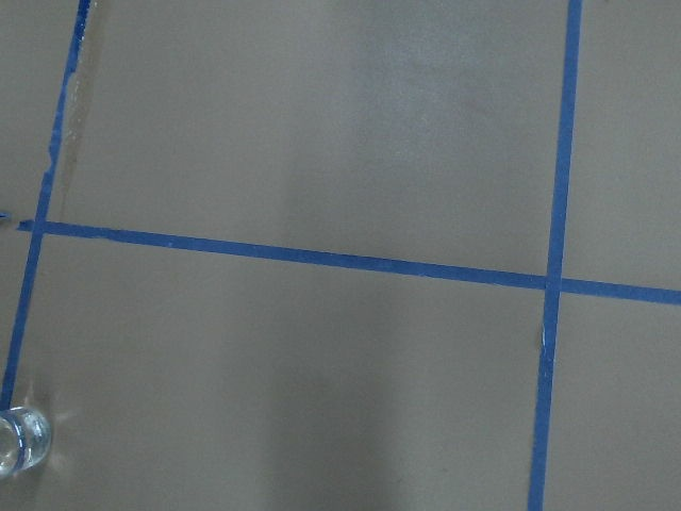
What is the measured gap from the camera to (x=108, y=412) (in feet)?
1.235

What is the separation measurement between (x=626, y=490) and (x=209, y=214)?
14.12 inches

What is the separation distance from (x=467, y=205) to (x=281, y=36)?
0.202m

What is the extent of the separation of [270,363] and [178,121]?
0.207m

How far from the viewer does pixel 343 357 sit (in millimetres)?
364

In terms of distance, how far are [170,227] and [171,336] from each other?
3.37 inches

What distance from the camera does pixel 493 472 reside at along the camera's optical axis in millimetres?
344

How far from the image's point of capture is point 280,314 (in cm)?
37.2

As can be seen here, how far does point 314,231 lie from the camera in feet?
1.235

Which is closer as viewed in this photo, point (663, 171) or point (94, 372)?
point (663, 171)

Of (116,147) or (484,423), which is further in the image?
(116,147)

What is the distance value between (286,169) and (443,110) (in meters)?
0.129

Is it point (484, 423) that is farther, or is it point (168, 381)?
point (168, 381)

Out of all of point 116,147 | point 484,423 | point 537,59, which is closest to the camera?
point 484,423

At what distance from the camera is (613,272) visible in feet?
1.152

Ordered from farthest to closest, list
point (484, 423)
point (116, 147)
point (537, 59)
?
1. point (116, 147)
2. point (537, 59)
3. point (484, 423)

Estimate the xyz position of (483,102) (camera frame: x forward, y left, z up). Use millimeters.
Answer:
(375, -108, 115)

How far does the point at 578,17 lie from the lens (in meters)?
0.375

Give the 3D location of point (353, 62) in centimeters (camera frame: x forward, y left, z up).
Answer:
(38.9, -0.9, 15.1)

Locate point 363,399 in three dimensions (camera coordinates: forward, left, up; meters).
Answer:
(0.359, -0.016, -0.106)

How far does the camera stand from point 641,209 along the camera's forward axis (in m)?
0.354

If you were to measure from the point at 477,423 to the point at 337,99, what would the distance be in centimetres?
26.4

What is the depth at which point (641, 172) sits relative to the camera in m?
0.357
